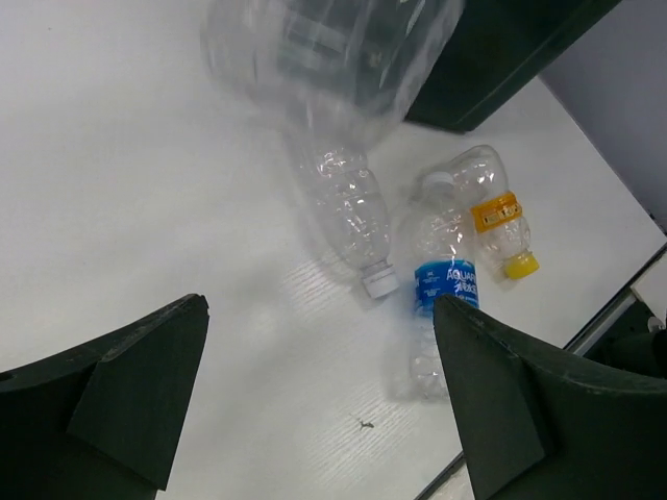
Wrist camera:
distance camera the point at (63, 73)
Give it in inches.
14.7

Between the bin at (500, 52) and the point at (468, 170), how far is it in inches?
4.5

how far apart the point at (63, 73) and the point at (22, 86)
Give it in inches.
1.4

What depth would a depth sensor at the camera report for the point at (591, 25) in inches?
14.2

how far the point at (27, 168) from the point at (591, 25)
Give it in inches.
19.8

